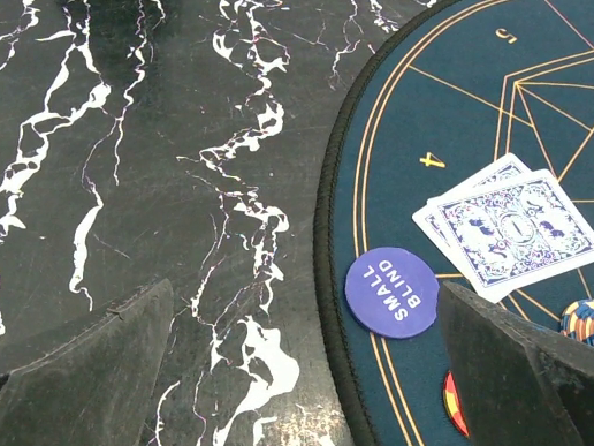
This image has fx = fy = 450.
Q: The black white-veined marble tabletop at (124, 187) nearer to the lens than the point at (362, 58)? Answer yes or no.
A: Yes
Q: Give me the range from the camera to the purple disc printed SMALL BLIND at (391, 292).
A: Approximately 8.6in
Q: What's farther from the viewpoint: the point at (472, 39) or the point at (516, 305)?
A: The point at (472, 39)
